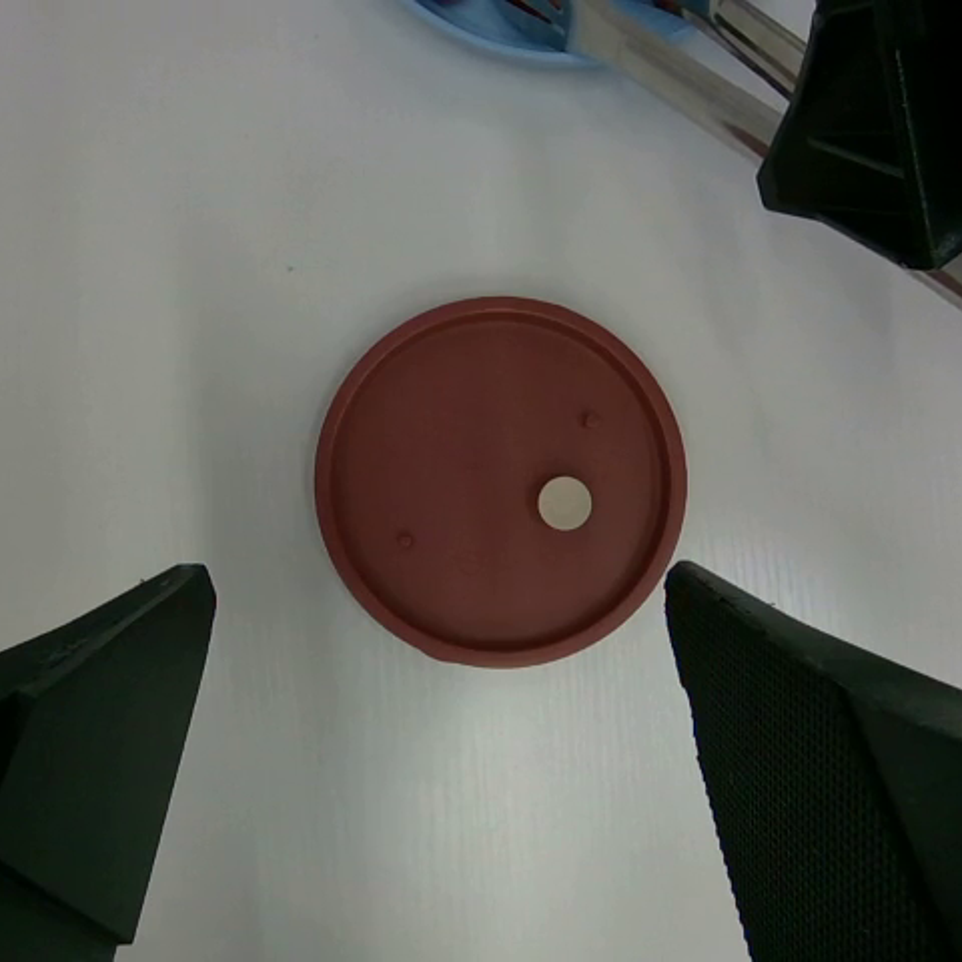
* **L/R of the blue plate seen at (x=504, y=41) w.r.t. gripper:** right
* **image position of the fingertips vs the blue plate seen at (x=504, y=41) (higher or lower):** lower
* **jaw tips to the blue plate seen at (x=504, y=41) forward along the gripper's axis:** 26 cm
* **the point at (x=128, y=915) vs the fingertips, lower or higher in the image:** lower
